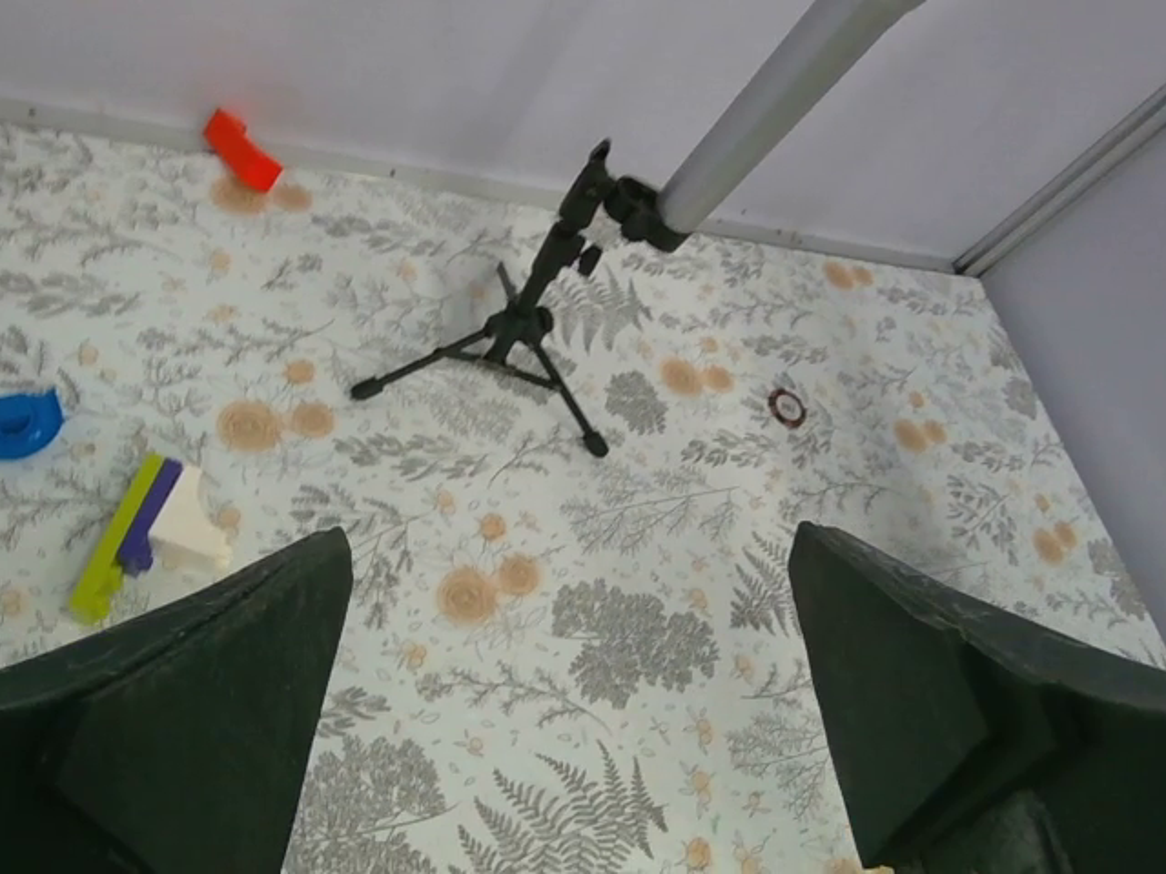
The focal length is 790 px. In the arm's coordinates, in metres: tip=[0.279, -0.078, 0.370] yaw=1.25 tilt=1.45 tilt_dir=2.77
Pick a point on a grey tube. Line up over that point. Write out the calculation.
Grey tube: at (773, 82)
Spot straight below the gripper: (322, 800)
Offset right in the picture ≈ 0.122 m
Offset up in the picture ≈ 0.292 m
Picture right, in the arm's axes = (cos(yaw), sin(yaw)) = (cos(1.25), sin(1.25)) = (0.315, 0.949)
Picture up, in the arm's axes = (-sin(yaw), cos(yaw)) = (-0.949, 0.315)
Move = offset right · picture right + offset up · picture up = 0.122 · (0.315, 0.949) + 0.292 · (-0.949, 0.315) = (-0.239, 0.208) m
Goal = tip + move = (0.279, -0.078) + (-0.239, 0.208) = (0.040, 0.130) m
Distance to move = √((-0.239)² + 0.208²) = 0.317 m
Lined up to begin with (within 0.02 m)? 0.317 ≥ 0.02, so no
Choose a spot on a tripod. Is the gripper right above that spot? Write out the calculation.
Tripod: at (511, 339)
Spot straight below the gripper: (322, 800)
Offset right in the picture ≈ 0.074 m
Offset up in the picture ≈ 0.313 m
Picture right, in the arm's axes = (cos(yaw), sin(yaw)) = (cos(1.25), sin(1.25)) = (0.315, 0.949)
Picture up, in the arm's axes = (-sin(yaw), cos(yaw)) = (-0.949, 0.315)
Move = offset right · picture right + offset up · picture up = 0.074 · (0.315, 0.949) + 0.313 · (-0.949, 0.315) = (-0.274, 0.169) m
Goal = tip + move = (0.279, -0.078) + (-0.274, 0.169) = (0.005, 0.091) m
Distance to move = √((-0.274)² + 0.169²) = 0.322 m
Lined up (within 0.02 m)? 0.322 ≥ 0.02, so no
